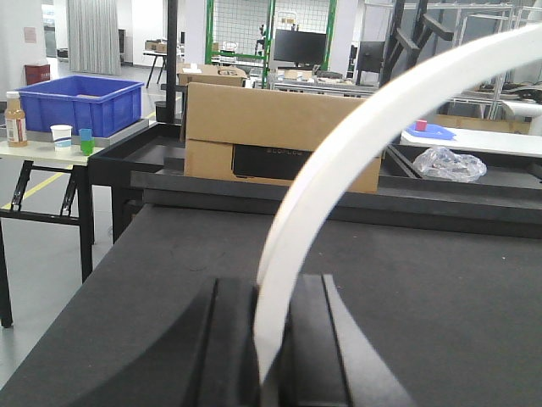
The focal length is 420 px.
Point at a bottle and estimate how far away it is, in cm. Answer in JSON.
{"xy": [13, 119], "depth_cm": 143.4}
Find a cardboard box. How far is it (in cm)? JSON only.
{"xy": [279, 136], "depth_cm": 96.6}
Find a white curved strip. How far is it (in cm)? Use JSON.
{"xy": [356, 127], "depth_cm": 8.4}
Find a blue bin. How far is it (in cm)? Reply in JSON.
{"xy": [80, 102], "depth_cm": 150.9}
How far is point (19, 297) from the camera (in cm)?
186.7
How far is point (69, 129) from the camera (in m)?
1.467
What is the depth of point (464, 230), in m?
1.003
